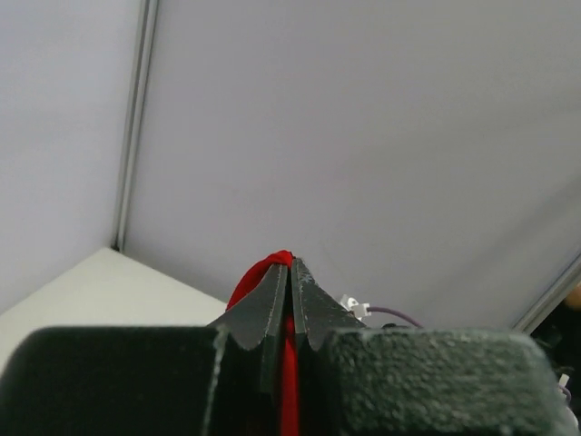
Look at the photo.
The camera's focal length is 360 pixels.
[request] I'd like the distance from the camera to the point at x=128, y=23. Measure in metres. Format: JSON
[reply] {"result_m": 0.698}
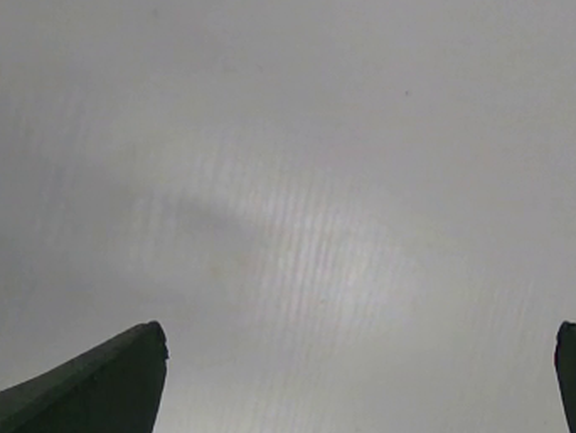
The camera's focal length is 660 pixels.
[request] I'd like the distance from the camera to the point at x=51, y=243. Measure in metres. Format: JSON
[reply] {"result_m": 0.266}
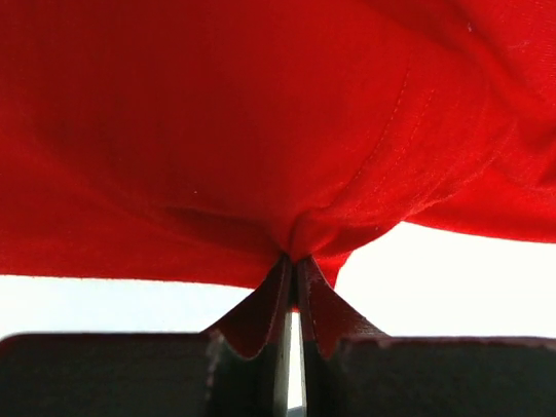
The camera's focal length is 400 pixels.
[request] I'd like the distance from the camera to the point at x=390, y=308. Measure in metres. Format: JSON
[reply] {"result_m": 0.172}
